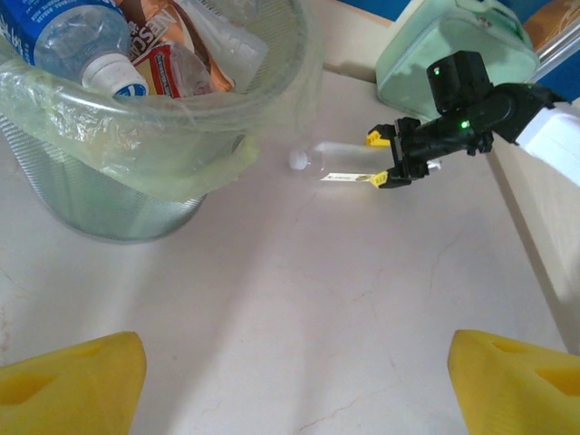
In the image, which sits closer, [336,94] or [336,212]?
[336,212]

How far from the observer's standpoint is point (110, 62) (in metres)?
0.20

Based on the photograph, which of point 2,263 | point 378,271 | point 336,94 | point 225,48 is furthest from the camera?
point 336,94

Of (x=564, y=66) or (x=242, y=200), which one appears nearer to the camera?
(x=242, y=200)

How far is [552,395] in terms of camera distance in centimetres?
5.9

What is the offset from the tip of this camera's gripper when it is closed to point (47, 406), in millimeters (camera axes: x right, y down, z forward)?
(-43, -2, -33)

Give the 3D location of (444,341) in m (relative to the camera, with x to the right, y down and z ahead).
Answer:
(0.252, 0.204, 0.580)

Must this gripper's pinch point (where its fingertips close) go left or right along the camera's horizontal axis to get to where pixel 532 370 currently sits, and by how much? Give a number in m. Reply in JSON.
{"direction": "right", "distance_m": 0.045}

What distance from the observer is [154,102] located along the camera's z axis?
0.20 m

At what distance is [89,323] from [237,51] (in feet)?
1.07

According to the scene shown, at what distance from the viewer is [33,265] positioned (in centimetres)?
39.1

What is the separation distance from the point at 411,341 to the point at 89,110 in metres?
0.53

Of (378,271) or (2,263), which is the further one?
(378,271)

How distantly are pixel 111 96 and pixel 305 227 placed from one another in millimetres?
395

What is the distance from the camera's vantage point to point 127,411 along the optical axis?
3.41 inches

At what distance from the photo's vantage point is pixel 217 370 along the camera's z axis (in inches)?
16.66

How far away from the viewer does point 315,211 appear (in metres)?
0.58

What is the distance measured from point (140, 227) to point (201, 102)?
232 millimetres

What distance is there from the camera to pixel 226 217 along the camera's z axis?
51.2 cm

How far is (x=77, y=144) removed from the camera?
208 millimetres

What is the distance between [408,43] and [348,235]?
15.68 inches

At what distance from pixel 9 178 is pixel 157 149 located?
1.055 ft

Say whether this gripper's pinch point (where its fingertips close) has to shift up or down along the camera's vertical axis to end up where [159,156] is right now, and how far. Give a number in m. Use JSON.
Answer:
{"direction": "up", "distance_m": 0.073}

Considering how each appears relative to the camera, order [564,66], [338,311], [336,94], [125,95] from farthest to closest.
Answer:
[564,66] → [336,94] → [338,311] → [125,95]

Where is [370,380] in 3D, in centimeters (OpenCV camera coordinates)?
(11.2, 22.9, 49.7)

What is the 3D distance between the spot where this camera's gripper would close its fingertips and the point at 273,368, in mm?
390

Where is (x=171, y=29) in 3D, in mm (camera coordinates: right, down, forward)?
(-87, -138, 260)
